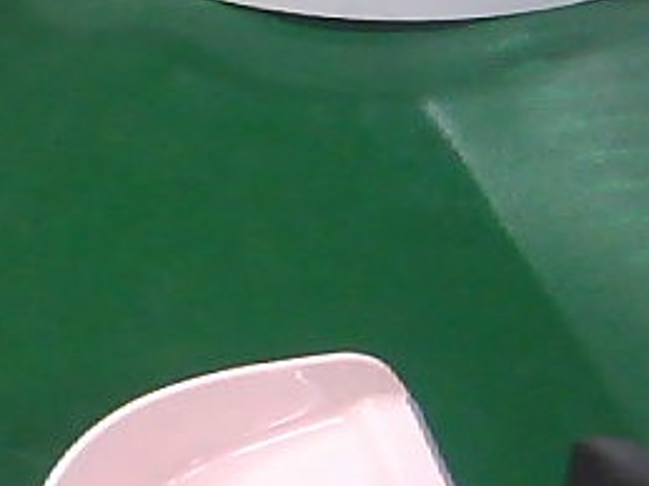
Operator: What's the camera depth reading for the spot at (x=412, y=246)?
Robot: about 20.7 inches
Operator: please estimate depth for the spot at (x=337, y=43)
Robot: about 23.8 inches
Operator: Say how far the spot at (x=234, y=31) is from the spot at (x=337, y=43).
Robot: about 2.0 inches
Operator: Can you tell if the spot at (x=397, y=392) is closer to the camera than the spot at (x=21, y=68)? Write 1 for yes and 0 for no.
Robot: 1
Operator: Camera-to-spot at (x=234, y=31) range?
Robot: about 23.8 inches
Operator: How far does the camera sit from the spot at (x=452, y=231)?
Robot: about 21.0 inches
